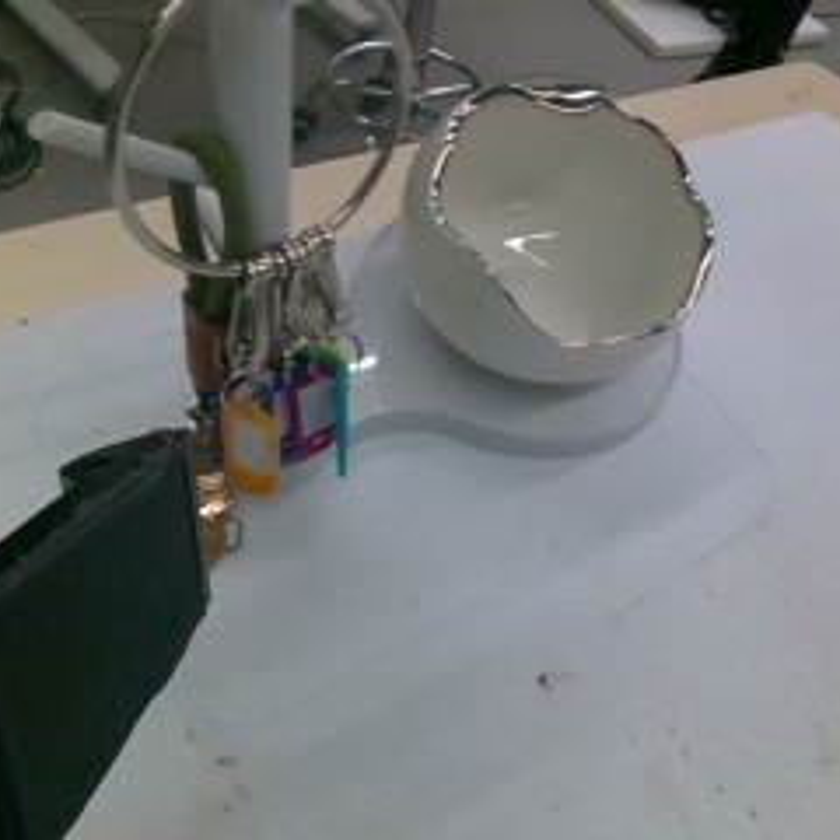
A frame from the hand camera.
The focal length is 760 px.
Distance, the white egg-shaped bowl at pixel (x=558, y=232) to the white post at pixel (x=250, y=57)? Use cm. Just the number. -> 21.1
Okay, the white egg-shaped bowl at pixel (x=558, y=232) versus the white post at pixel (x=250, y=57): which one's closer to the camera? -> white post
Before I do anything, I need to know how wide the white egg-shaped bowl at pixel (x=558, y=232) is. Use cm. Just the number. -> 13.5
